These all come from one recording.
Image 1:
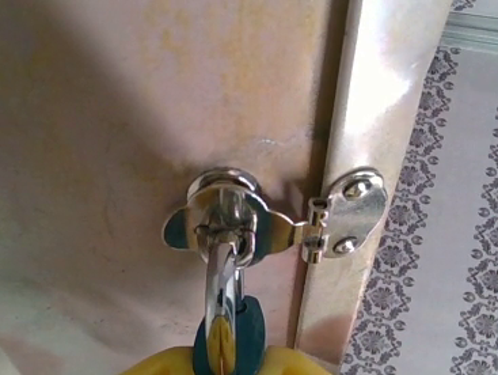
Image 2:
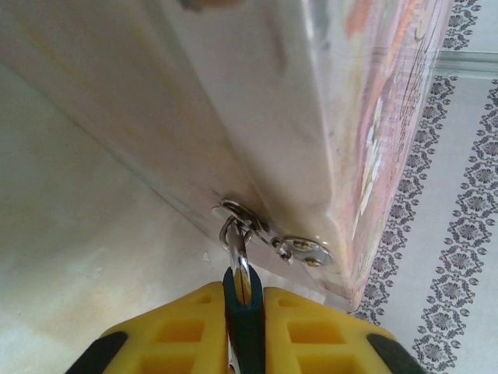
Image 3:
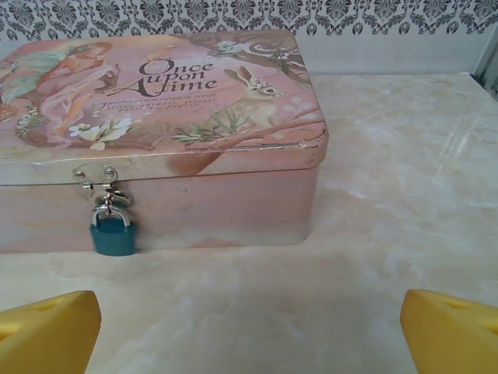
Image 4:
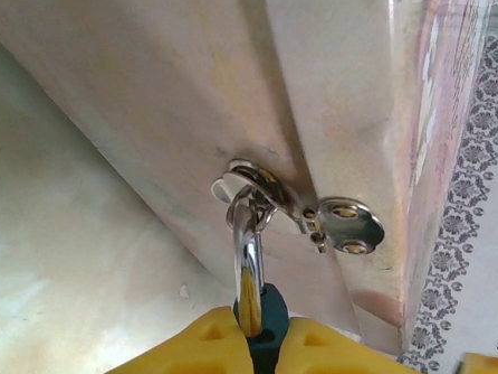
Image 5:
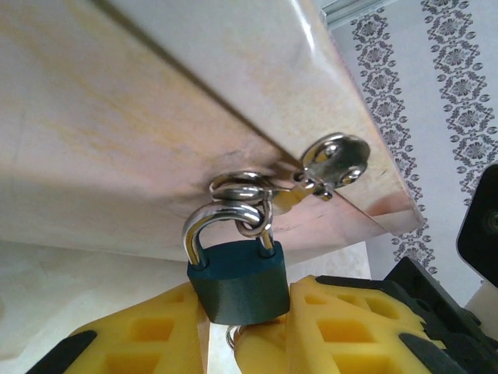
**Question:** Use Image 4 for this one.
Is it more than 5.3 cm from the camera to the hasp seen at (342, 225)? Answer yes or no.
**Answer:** yes

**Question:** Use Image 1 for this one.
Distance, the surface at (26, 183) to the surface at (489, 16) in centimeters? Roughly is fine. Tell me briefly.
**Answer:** A string stretched from the surface at (26, 183) to the surface at (489, 16) would measure 84 cm.

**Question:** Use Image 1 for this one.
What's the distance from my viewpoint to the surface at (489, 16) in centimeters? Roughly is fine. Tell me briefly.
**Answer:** Looking through the camera, the surface at (489, 16) is about 80 cm away.

